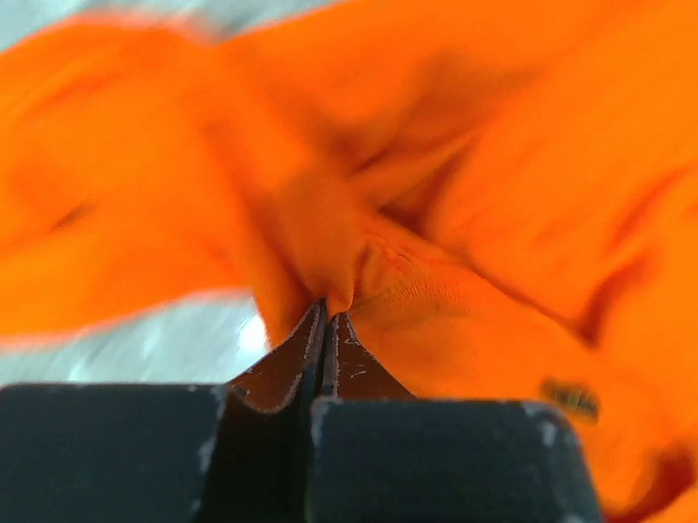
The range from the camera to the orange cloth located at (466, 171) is 16.9 cm.
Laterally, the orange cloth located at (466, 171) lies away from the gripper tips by 5.2 cm to the right.
